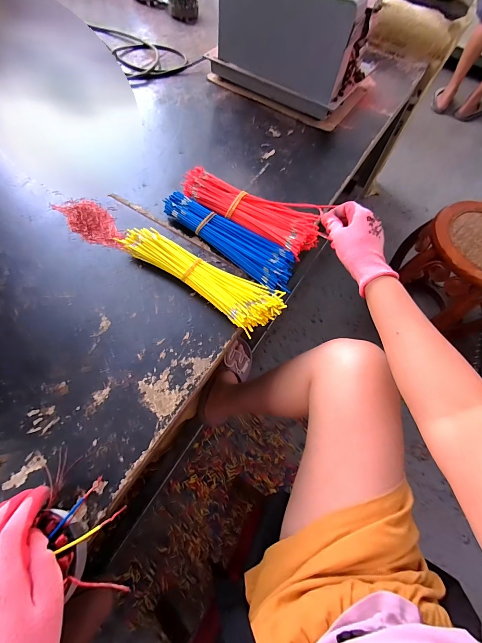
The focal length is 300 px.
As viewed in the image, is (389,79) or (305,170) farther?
(389,79)

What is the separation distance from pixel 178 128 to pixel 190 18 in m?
0.533

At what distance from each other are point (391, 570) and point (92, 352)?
0.466 m

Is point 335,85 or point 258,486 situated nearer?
point 335,85

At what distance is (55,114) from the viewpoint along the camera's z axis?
0.619 meters

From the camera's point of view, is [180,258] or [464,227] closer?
[180,258]

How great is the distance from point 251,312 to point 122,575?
741mm

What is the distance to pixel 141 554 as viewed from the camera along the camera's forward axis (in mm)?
738

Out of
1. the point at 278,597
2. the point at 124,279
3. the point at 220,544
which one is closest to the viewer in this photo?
the point at 278,597

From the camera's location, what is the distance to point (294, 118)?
68.6 cm

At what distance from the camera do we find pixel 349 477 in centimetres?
39.3

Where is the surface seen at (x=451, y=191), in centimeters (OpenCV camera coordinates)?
(104.5, -64.6, 147.5)

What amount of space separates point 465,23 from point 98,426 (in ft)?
4.228

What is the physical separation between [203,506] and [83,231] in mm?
736

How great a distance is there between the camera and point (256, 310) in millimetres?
427

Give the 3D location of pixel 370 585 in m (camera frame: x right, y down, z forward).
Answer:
(0.146, 0.296, 0.334)

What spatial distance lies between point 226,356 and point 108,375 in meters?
0.382

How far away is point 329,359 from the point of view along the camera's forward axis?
0.441 metres

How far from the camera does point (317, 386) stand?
44.9 cm

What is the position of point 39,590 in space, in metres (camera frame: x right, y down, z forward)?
(-0.162, 0.216, 0.239)

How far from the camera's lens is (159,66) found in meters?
0.740

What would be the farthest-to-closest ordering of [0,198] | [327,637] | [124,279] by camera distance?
[0,198] → [124,279] → [327,637]

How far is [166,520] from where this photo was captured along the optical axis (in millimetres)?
777
